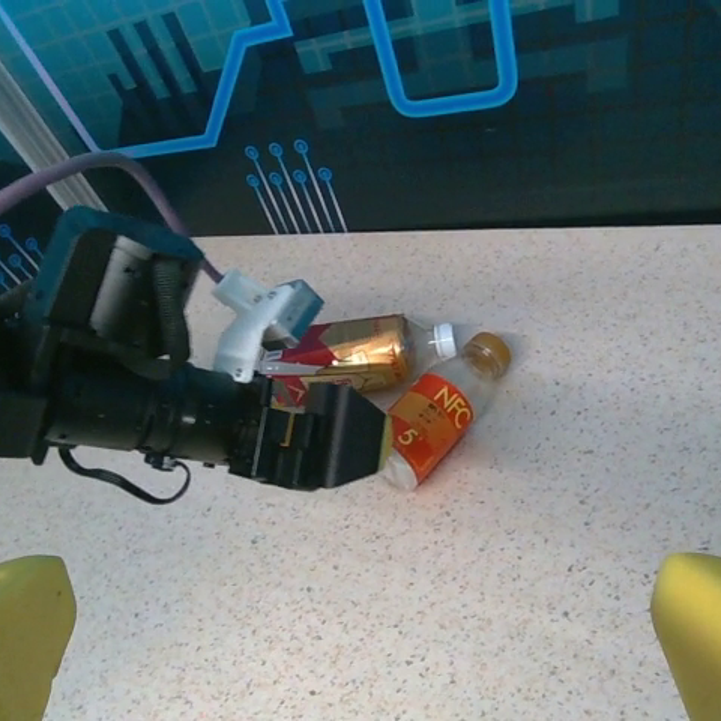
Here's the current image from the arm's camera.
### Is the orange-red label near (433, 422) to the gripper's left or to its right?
right

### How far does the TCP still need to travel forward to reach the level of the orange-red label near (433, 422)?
32.6 cm

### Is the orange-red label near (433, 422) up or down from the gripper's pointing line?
down

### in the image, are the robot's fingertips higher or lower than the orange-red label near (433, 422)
lower

